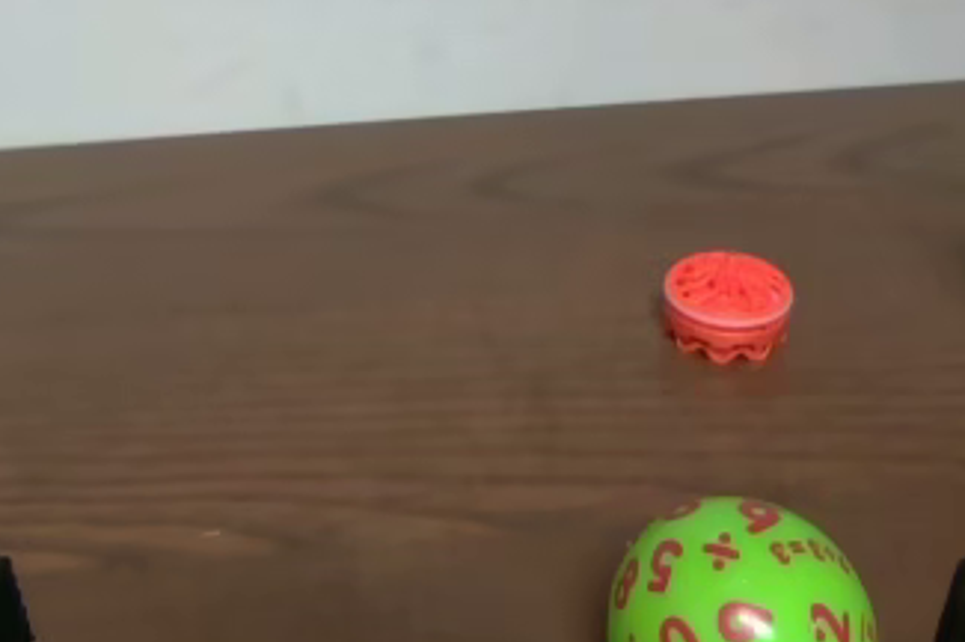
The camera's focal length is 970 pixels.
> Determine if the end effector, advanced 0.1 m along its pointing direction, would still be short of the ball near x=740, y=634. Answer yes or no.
No.
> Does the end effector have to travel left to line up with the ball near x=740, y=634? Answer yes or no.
No.
